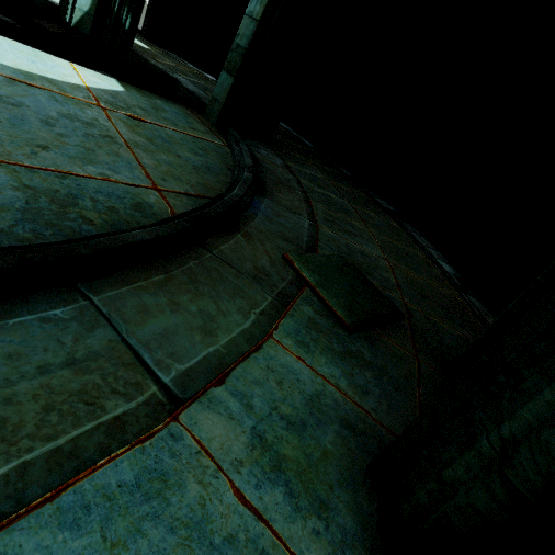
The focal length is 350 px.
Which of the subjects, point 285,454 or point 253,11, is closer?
point 285,454

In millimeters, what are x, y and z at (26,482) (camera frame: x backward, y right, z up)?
(-959, -641, -520)

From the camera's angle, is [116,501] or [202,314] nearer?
[116,501]

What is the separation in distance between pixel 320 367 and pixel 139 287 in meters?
1.00

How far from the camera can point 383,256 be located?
13.1ft

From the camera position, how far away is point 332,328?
225 cm

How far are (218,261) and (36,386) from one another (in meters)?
1.22

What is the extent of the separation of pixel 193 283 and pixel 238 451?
0.91 m

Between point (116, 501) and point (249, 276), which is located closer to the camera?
point (116, 501)

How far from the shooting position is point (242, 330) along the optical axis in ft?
5.96

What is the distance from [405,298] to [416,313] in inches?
7.5

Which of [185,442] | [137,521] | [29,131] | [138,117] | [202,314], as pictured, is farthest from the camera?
[138,117]

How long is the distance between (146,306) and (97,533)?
859mm

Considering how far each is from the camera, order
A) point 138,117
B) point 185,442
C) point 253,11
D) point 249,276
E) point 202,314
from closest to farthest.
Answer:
1. point 185,442
2. point 202,314
3. point 249,276
4. point 138,117
5. point 253,11

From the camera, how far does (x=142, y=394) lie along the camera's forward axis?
1291mm

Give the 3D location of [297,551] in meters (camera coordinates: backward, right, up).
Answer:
(-1.15, 0.06, -0.84)

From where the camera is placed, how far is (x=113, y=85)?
4384 mm

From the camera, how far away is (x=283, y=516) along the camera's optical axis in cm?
121

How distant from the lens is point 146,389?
131cm

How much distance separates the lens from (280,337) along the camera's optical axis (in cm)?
192

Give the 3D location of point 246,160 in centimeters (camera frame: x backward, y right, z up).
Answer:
(-412, -37, 140)

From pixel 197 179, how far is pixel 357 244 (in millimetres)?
1828

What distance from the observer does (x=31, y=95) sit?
2938 mm
